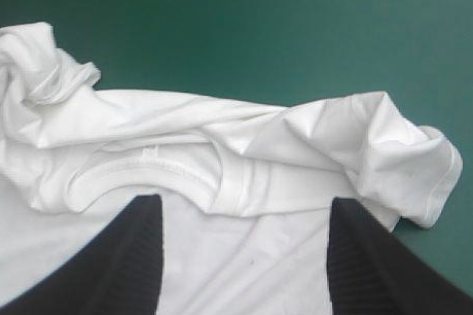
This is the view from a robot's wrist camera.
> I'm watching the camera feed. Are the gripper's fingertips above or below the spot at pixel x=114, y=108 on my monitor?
below
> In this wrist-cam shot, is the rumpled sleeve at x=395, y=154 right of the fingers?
yes
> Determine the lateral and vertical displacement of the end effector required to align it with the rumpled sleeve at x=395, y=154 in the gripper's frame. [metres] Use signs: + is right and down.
(0.108, 0.092)
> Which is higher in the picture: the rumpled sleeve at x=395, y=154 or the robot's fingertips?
the rumpled sleeve at x=395, y=154
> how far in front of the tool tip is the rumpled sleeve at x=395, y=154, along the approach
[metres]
0.221
